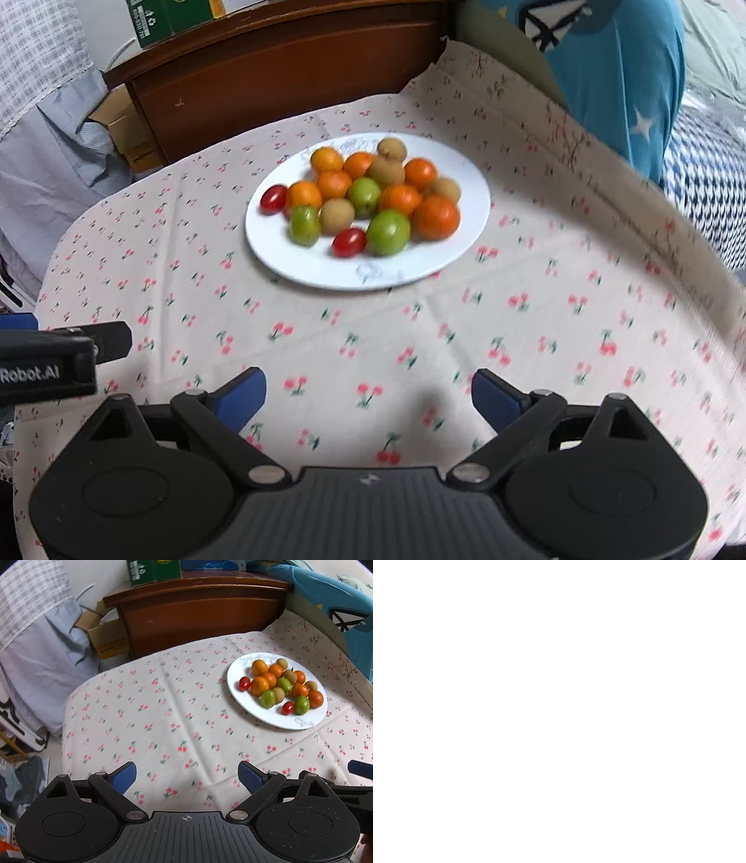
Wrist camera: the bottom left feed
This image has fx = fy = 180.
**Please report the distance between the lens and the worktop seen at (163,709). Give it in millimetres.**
That's 300 millimetres.

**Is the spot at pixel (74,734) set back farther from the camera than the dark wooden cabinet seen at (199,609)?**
No.

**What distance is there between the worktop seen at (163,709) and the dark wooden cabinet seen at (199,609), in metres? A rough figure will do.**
Roughly 0.28 metres.

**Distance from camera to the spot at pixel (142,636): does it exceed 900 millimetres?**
No.

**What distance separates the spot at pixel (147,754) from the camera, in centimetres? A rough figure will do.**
That's 25 centimetres.

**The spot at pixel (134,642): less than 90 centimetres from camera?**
Yes.

